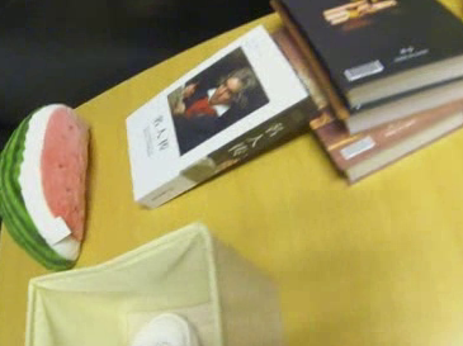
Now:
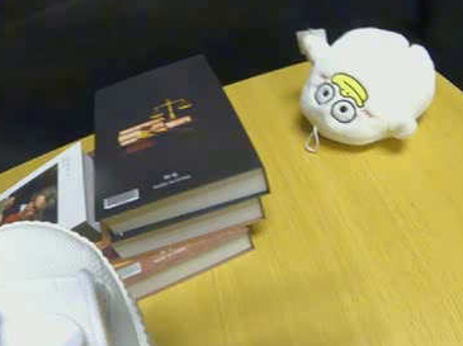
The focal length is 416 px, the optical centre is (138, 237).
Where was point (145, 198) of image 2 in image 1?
[388, 70]
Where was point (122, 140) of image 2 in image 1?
[330, 19]
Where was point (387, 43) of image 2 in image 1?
out of view
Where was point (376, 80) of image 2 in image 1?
out of view
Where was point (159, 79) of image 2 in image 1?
out of view
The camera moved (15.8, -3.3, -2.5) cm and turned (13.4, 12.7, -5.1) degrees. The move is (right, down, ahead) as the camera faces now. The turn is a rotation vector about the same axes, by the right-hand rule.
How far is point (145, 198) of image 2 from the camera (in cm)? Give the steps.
Match in image 1: (388, 70)
Lens distortion: too large to triangulate
Depth by eye ≈ 39.8 cm
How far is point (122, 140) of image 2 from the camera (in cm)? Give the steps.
Match in image 1: (330, 19)
Lens distortion: too large to triangulate
Depth by eye ≈ 47.9 cm
